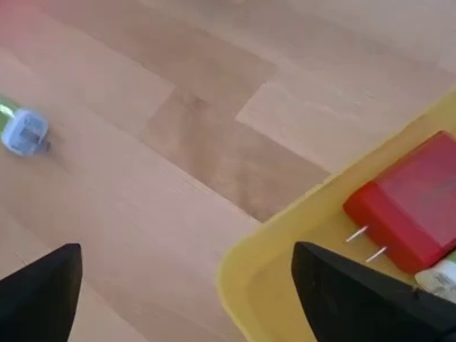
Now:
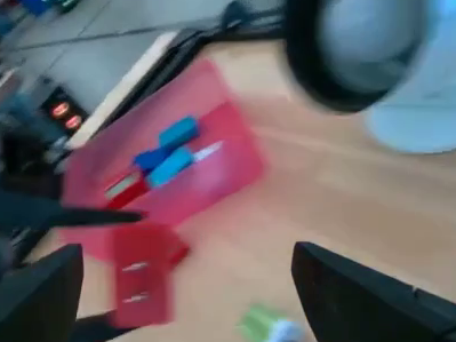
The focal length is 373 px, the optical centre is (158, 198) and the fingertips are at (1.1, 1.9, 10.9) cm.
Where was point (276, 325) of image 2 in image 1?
[15, 114]
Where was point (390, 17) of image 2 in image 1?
out of view
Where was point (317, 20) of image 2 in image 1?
out of view
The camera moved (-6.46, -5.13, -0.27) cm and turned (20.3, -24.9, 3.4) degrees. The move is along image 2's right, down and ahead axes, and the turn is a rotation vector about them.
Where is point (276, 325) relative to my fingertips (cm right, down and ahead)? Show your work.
In image 1: (15, 114)
Lens distortion: small
Without the rotation = (15, 114) rotated by (-20.3, 24.9, -3.4) degrees = (185, 254)
Shift in x = 185 - 276 = -91 px
Pixels from centre = 185 - 158 = 27 px
Depth = (focal length * move right - pixels from centre * move ahead) / shift = (373 * (-6.46) - 27 * (-0.27)) / (-91) = (-2409.58 - (-7.29)) / (-91) = -2402.29 / (-91) = 26.4 cm
Right of the camera = (x - centre x) * depth / focal length = (276 - 158) * 26.4 / 373 = 8.4 cm
Down from the camera = (y - centre y) * depth / focal length = (325 - 198) * 26.4 / 373 = 9.0 cm
Offset = (right, down, depth) - fingertips = (8.4, 9.0, 26.4) - (1.1, 1.9, 10.9) = (7.3, 7.1, 15.5) cm
Would closing now pinch that exact spot? no
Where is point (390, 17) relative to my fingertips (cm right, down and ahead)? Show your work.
In image 1: out of view, so can't triangulate
Estimated depth ~ 24.1 cm
Right of the camera ~ 15.2 cm
Down from the camera ~ -11.8 cm
Offset = (right, down, depth) - fingertips = (15.2, -11.8, 24.1) - (1.1, 1.9, 10.9) = (14.1, -13.7, 13.2) cm
Would closing now pinch that exact spot? no
